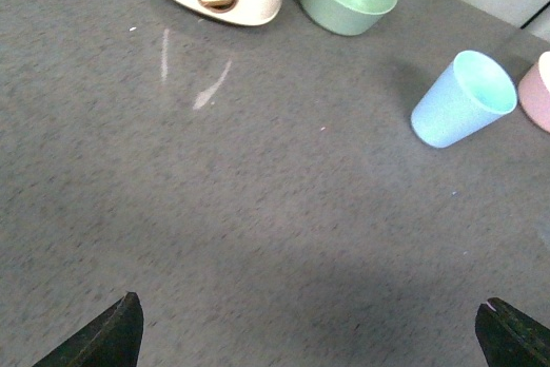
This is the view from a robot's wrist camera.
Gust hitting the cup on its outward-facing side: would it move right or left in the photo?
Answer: Left.
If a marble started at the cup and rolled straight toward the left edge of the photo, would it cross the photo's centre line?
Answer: Yes.
